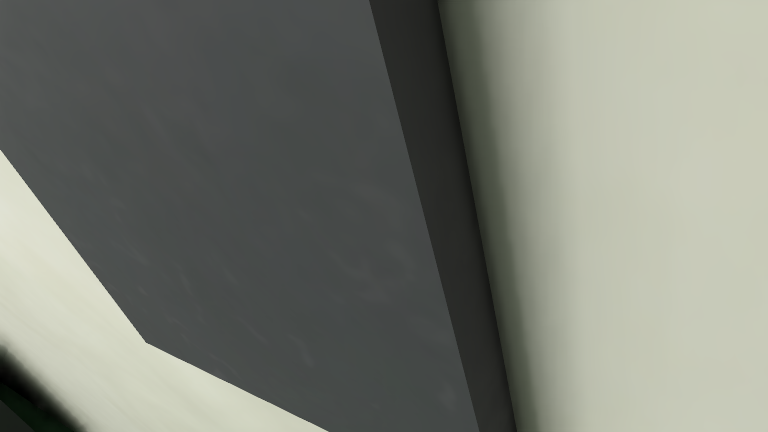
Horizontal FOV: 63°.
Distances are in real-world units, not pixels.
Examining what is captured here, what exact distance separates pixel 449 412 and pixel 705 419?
0.136 meters

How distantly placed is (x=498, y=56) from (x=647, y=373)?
182 mm

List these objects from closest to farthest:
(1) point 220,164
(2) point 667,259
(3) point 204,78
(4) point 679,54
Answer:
(4) point 679,54 < (2) point 667,259 < (3) point 204,78 < (1) point 220,164

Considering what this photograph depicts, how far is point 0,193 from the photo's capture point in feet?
2.372

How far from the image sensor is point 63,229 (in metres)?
0.545

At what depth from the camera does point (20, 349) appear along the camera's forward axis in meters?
1.507

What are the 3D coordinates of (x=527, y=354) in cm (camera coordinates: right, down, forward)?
(8.3, 8.0, 36.0)

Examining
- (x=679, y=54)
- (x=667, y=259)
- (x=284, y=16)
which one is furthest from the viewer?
(x=667, y=259)

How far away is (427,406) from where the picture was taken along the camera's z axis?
1.254 ft

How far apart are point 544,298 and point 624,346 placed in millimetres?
45

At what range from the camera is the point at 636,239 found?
10.29 inches

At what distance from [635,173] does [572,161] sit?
0.081 ft

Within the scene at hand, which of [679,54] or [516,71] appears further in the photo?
[516,71]

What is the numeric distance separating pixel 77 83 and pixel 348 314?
0.657 feet

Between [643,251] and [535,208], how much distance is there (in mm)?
48

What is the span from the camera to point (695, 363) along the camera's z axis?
0.954 ft

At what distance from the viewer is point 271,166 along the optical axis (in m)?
0.299

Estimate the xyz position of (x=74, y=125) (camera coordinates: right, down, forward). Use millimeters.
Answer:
(-193, -56, 390)

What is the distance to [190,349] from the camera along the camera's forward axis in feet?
1.895

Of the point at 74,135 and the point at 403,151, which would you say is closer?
the point at 403,151

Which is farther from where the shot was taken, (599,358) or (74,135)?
(74,135)

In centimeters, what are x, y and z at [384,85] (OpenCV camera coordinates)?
(0.0, -4.7, 22.4)

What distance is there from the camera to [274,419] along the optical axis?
72.8 cm
